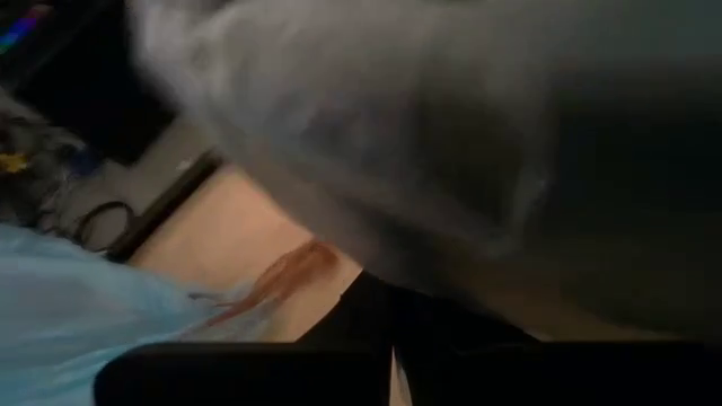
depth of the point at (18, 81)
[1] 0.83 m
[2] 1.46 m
2
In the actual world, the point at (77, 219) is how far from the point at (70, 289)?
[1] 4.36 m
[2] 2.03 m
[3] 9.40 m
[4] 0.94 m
2
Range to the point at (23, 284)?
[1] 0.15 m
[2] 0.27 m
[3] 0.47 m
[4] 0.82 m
2
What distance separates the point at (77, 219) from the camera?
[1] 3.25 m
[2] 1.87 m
2
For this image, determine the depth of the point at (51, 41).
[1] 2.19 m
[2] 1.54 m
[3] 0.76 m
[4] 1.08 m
2
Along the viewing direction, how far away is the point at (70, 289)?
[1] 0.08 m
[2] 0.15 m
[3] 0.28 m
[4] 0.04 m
3
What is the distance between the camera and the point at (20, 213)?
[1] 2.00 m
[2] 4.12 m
1
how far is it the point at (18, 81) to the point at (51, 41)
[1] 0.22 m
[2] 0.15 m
1
